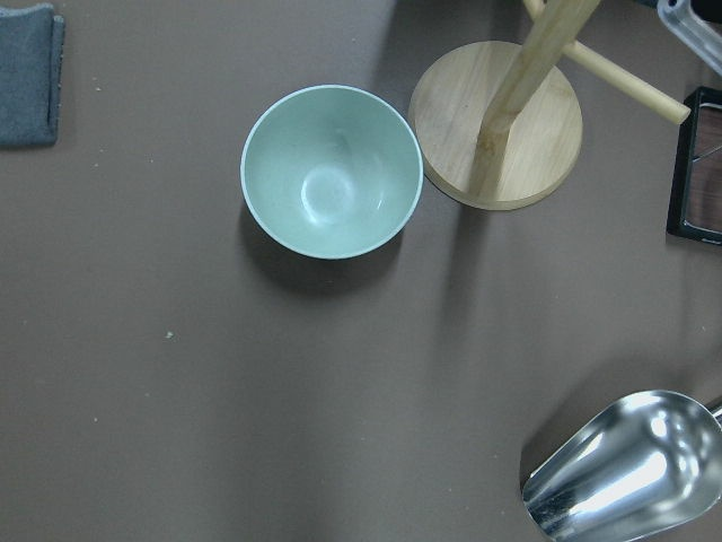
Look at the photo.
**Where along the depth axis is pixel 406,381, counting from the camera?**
0.415 m.

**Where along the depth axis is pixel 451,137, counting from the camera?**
0.438 m.

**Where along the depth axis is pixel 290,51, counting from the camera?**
0.459 m.

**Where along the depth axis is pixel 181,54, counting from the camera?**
0.455 m.

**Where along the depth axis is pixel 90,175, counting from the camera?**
0.435 m.

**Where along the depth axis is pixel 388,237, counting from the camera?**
0.376 m.

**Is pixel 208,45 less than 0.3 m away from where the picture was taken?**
No.

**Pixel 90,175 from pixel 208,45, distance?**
0.151 m.

